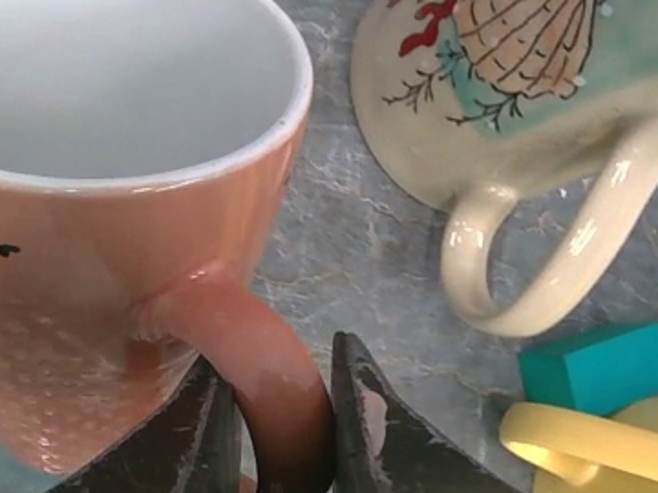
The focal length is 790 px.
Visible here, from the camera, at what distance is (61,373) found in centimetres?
13.8

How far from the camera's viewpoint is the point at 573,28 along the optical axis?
193mm

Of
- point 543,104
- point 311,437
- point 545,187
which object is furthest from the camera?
point 545,187

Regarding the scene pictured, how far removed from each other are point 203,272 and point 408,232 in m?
0.159

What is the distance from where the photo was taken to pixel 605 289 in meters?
0.319

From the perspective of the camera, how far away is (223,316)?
0.119 m

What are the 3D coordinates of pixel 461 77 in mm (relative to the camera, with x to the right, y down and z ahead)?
(37, -48, 228)

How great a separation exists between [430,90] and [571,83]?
0.159 ft

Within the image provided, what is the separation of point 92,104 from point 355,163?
126mm

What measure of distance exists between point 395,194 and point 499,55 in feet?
0.250

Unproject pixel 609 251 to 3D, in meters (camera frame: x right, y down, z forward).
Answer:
(0.074, 0.001, 0.213)

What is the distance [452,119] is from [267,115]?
11.1cm

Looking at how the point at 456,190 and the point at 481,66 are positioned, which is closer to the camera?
the point at 481,66

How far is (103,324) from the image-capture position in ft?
0.420

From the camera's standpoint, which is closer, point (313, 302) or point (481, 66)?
point (481, 66)

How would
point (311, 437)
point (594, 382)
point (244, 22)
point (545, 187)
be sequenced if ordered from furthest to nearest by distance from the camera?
point (594, 382)
point (545, 187)
point (244, 22)
point (311, 437)

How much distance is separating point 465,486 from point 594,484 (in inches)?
8.18

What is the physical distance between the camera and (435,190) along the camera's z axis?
27.0 cm

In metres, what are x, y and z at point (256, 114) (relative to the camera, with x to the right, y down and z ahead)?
(-0.013, -0.024, 0.142)

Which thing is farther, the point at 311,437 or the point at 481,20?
the point at 481,20

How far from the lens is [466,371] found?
28.4 cm

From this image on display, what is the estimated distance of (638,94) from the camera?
0.631 ft

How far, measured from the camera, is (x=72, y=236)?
11.2 cm
